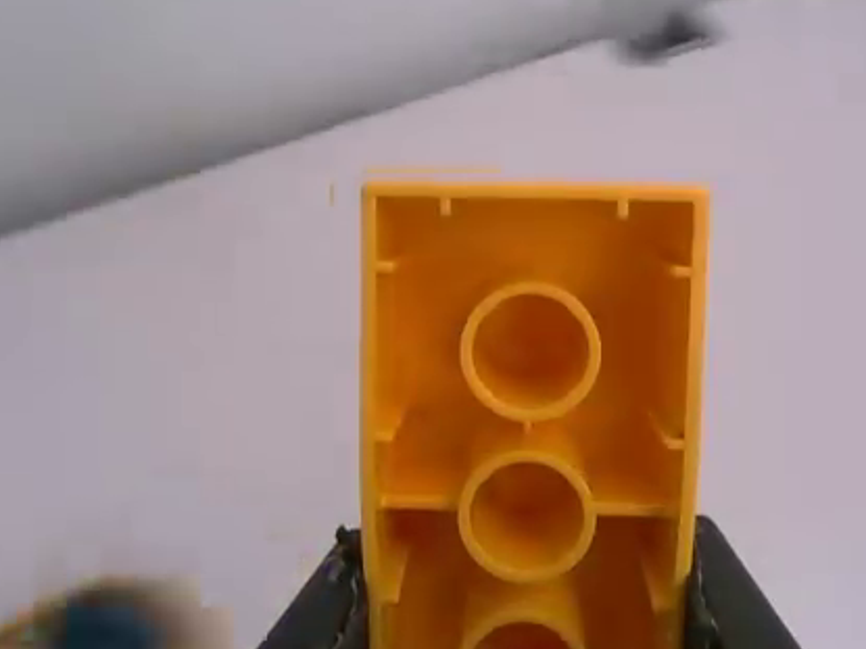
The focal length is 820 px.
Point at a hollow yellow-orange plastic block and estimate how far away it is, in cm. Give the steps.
Pixel: (535, 314)
Endpoints: (361, 477), (695, 480)
Span in the image = sqrt((695 - 361)^2 + (480 - 477)^2) = 334 px
Real span ≈ 3.2 cm
Depth = focal length * real span / span in the image = 820 * 3.2 / 334 = 7.9 cm
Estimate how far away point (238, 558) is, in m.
0.297
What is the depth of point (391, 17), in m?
0.407
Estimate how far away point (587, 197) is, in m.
0.082
